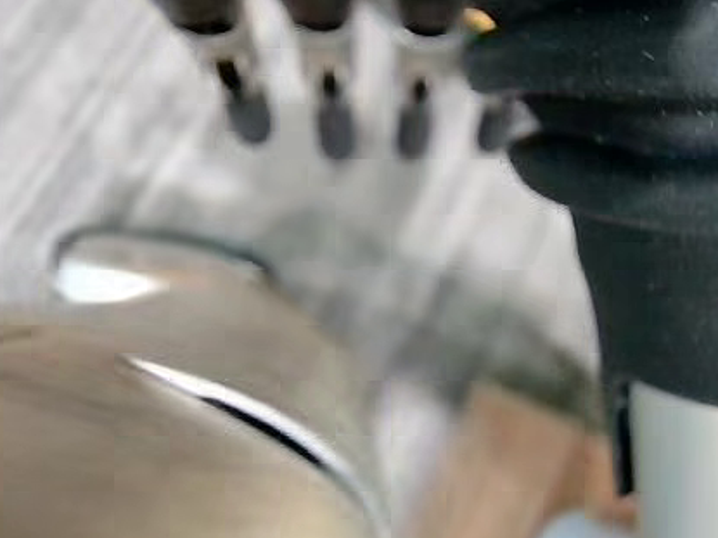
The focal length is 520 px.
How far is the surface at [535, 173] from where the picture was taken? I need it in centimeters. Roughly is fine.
Close to 8 cm.
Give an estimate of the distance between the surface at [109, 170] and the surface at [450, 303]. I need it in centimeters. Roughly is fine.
Roughly 37 cm.
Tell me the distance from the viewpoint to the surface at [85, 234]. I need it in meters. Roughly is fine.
Roughly 0.47 m.
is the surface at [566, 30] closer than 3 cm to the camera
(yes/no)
No.
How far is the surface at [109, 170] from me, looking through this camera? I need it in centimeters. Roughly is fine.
48 cm from the camera.
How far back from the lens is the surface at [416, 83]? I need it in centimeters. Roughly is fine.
It's roughly 16 cm from the lens.
